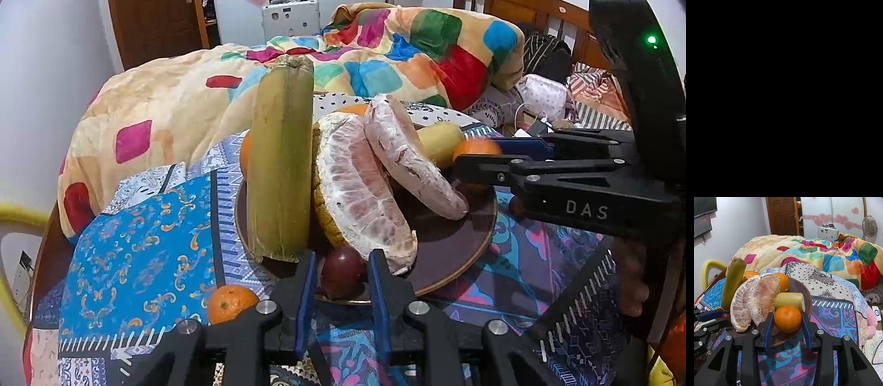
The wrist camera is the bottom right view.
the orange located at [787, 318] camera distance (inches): 4.1
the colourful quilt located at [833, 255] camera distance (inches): 17.8
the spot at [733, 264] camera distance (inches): 5.4
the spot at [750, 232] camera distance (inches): 62.5
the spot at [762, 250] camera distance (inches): 22.1
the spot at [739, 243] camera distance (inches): 54.0
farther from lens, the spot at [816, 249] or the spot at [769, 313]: spot at [816, 249]
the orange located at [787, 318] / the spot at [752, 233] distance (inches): 89.3
